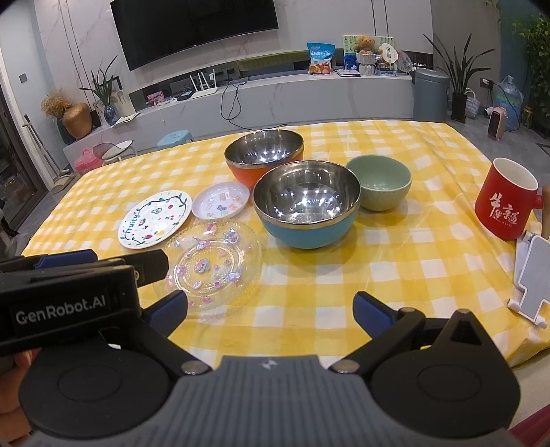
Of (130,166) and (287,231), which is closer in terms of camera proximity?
(287,231)

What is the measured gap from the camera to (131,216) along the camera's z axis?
435 mm

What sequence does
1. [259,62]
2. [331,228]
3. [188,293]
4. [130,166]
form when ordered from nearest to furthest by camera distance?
[331,228]
[188,293]
[130,166]
[259,62]

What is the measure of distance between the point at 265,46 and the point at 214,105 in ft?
1.937

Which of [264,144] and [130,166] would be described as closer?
[264,144]

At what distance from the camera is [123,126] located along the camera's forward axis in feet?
5.710

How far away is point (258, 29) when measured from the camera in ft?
4.455

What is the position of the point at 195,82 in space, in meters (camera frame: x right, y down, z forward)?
(-0.596, -1.159, 1.698)

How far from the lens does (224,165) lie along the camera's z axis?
52.5cm

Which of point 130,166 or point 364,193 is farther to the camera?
point 130,166

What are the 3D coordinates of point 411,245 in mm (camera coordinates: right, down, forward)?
(179, 18, 296)

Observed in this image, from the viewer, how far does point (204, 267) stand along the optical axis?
0.324 metres

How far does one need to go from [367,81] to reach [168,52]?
1450 mm

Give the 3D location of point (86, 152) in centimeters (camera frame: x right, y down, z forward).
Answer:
(-158.4, -67.7, 169.6)

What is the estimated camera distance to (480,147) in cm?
118.0

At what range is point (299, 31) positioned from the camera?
1.414m

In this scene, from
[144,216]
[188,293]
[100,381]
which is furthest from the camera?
[144,216]

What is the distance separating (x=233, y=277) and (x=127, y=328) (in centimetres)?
23.3

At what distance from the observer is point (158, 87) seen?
176.4 centimetres

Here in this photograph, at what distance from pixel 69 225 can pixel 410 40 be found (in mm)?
2243

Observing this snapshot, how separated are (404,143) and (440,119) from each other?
1320 millimetres

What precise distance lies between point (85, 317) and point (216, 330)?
0.212 m

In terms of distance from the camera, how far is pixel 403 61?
1396 millimetres
